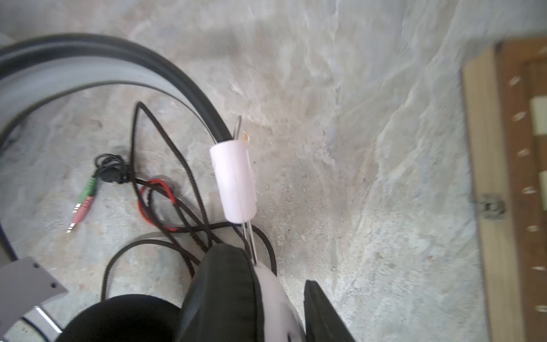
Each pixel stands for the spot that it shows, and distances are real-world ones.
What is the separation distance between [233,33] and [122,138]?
16.8 centimetres

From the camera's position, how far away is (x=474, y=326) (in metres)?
0.162

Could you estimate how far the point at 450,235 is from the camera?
17.0 centimetres

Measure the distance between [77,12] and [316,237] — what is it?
15.30 inches

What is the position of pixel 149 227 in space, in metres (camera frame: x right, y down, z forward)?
(-0.125, 0.044, 0.210)

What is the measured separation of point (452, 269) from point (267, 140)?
199 mm

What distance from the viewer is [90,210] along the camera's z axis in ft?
0.729

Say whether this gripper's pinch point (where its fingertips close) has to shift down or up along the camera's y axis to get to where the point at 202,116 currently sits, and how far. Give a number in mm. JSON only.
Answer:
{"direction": "up", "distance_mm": 80}

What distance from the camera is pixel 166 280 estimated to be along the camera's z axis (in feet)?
0.666

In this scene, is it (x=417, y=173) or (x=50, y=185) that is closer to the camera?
(x=417, y=173)

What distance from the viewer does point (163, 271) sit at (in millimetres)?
204

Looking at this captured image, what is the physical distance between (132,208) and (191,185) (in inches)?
2.90

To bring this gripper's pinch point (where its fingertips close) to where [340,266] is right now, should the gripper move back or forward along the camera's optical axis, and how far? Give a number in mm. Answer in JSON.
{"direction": "forward", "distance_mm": 86}

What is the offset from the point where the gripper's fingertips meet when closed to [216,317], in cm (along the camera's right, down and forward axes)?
(-1.3, -1.2, -3.5)

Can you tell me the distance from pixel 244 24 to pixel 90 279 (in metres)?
0.316

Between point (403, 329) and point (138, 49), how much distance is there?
0.266m

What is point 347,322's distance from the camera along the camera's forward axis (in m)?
0.176

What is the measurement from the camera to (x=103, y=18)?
239mm

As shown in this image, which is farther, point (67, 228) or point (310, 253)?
point (67, 228)

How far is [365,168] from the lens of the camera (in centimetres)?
18.3

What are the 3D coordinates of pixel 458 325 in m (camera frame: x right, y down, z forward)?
(0.168, 0.113, 0.164)

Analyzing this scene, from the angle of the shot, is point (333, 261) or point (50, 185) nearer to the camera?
point (333, 261)

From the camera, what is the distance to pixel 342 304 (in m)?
0.178

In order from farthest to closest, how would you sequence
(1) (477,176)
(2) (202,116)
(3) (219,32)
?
(3) (219,32) > (1) (477,176) > (2) (202,116)

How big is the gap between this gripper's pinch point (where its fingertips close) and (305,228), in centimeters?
10.2

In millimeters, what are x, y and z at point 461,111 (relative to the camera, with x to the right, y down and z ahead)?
(181, -62, 175)

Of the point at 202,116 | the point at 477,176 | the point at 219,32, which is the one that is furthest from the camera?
the point at 219,32
